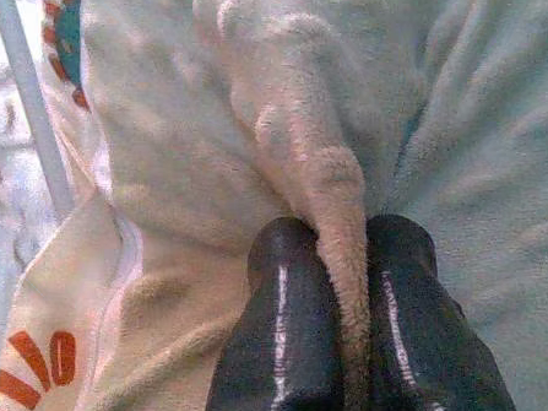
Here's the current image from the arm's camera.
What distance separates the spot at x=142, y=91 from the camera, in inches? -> Somewhere near 4.9 in.
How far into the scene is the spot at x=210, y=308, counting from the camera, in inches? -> It's about 3.9 in away.
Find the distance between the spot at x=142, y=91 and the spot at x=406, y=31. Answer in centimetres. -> Best guess: 6.3 cm.
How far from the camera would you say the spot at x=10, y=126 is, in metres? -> The camera is 0.888 m from the spot at x=10, y=126.
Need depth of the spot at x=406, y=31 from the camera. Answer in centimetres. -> Somewhere near 10.3 cm.
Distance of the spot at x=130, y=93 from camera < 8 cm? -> Nope
